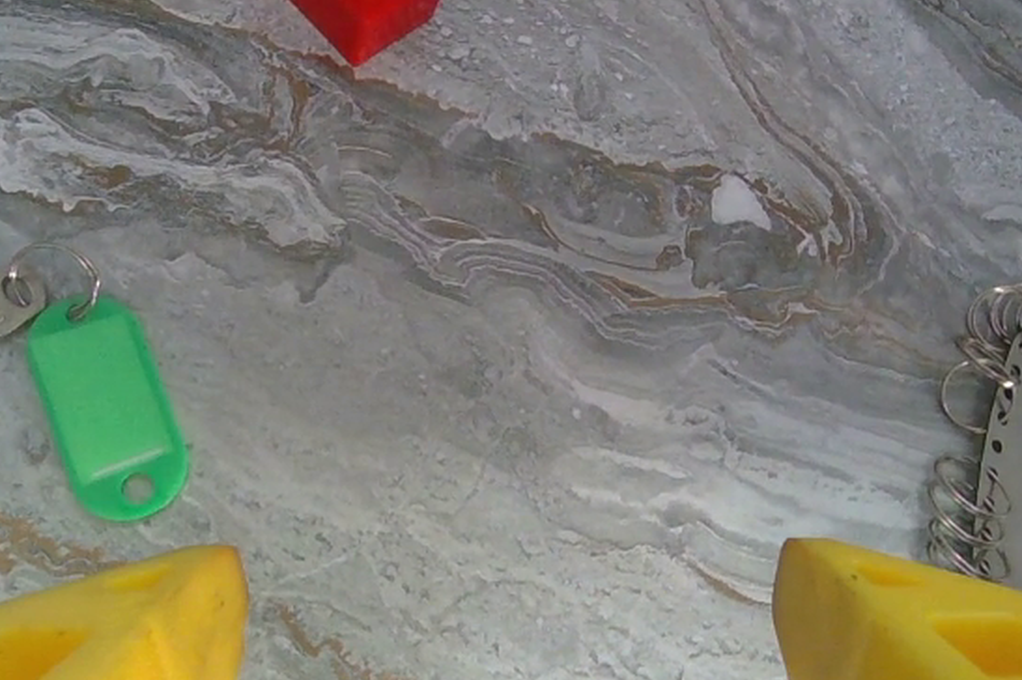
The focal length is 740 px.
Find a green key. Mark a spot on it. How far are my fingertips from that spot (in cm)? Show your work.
Where the fingertips would meet: pixel (507, 583), depth ≈ 9.3 cm
Green key: pixel (120, 445), depth ≈ 14.9 cm
Ahead = object depth - fingertip depth = 14.9 - 9.3 = 5.6 cm
Right of the fingertips ≈ -7.8 cm
Down from the fingertips ≈ -0.7 cm
Total distance = sqrt(ahead^2 + right^2 + down^2) = sqrt(5.6^2 + (-7.8)^2 + (-0.7)^2) = 9.6 cm
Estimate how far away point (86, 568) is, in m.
0.143
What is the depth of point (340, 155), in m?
0.188
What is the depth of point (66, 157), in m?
0.166
